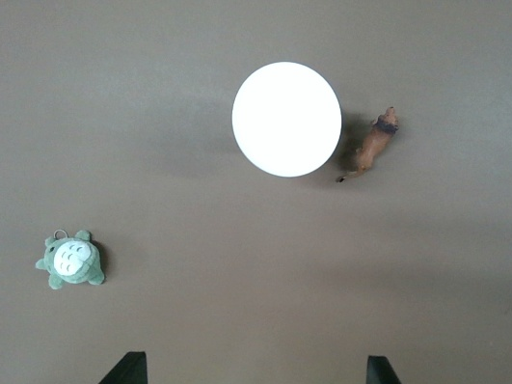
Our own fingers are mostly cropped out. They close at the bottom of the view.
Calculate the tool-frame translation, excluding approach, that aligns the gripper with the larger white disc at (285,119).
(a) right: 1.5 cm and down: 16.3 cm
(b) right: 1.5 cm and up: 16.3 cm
b
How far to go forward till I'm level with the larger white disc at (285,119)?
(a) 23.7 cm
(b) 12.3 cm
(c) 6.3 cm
a
